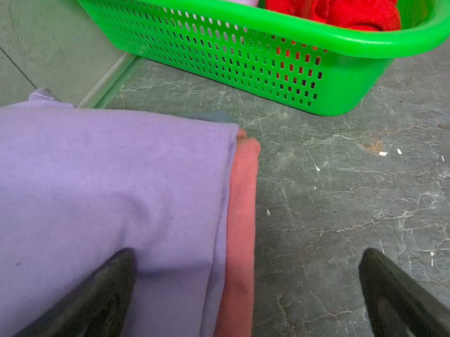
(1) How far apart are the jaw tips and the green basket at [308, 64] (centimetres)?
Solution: 13.2 cm.
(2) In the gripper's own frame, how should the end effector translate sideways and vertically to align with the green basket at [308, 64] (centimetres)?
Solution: 4.6 cm to the right, 5.6 cm up.
